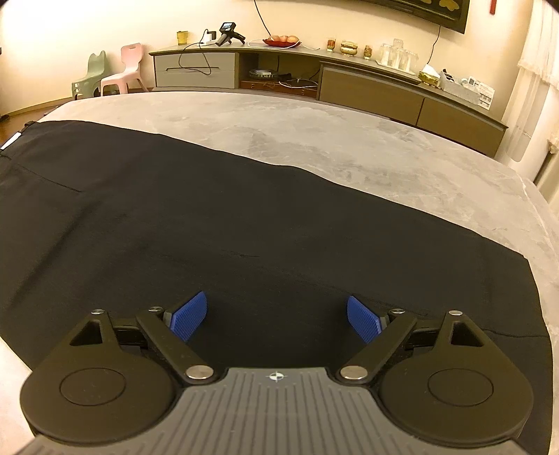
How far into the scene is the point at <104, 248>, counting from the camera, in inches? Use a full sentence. The camera is separated from the point at <104, 248> by 6.7 inches.
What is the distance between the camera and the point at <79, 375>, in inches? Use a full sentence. The point at <79, 375> has a depth from the camera of 1.9 inches.
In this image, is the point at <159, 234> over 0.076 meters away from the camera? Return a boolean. true
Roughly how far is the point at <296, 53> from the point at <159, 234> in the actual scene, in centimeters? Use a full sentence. The segment joining the point at <296, 53> and the point at <159, 234> has a length of 137.4 centimeters.
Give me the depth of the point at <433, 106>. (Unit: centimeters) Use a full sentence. Measured from the camera, the point at <433, 106> is 107.9 centimeters away.
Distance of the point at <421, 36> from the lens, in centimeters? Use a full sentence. From the viewpoint of this photo, the point at <421, 36> is 106.4 centimeters away.
